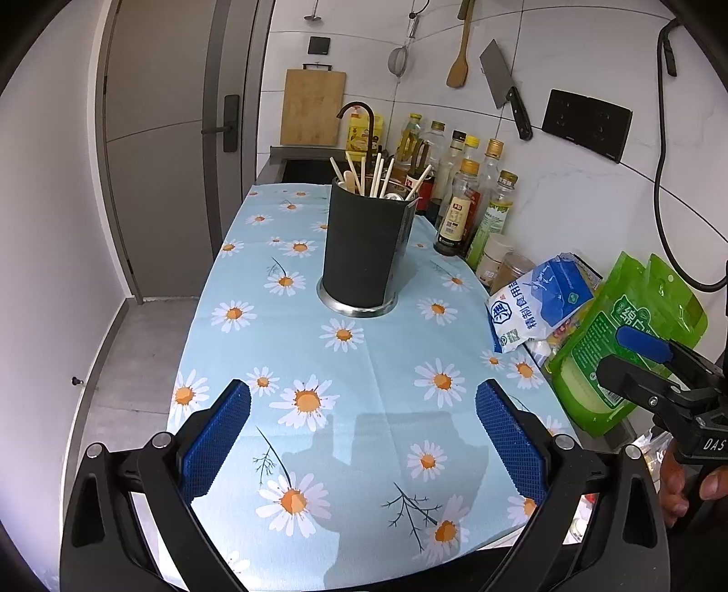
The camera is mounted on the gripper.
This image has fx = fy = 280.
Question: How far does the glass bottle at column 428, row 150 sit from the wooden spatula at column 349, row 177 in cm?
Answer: Approx. 41 cm

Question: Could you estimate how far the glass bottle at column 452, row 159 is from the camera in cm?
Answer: Approx. 57 cm

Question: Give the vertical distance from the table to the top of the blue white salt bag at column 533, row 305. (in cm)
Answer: Approx. 13 cm

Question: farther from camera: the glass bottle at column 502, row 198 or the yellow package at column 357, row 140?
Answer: The yellow package

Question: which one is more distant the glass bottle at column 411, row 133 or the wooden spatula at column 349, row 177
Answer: The glass bottle

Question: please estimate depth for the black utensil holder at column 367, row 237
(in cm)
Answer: Approx. 31 cm

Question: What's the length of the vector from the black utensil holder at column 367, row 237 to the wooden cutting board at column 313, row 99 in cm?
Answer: Approx. 105 cm

